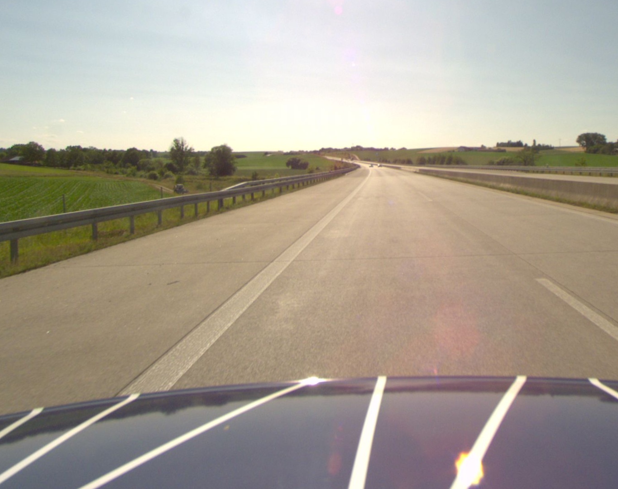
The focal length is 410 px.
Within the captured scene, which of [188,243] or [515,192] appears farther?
[515,192]

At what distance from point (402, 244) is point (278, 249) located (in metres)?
2.55

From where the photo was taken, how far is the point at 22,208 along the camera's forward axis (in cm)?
7210

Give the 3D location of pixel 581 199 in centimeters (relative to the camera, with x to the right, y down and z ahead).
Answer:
(920, -139, 1252)

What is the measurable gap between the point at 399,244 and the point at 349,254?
1306 mm

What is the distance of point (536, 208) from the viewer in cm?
1300

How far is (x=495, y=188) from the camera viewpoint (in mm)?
21885

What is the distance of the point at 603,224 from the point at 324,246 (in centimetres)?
693

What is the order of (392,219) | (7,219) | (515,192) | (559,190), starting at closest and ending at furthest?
(392,219) → (559,190) → (515,192) → (7,219)

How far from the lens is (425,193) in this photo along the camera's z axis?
829 inches

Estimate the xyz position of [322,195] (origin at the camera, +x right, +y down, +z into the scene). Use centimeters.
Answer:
(90, -276, 2338)

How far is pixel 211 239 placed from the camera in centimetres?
1065

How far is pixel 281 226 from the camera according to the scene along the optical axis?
12.2 m

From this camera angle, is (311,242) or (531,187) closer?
(311,242)

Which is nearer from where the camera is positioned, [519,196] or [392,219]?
[392,219]

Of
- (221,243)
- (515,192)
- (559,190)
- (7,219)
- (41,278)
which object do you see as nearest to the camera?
(41,278)

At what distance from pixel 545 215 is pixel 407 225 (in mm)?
4345

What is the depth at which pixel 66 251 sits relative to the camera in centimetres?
1073

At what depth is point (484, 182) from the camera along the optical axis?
25314mm

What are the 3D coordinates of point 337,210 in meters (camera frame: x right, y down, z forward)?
(1.14, -1.29, 15.57)

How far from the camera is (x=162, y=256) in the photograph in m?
9.02

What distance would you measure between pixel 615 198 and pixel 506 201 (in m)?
5.02

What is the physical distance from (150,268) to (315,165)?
71.9 metres
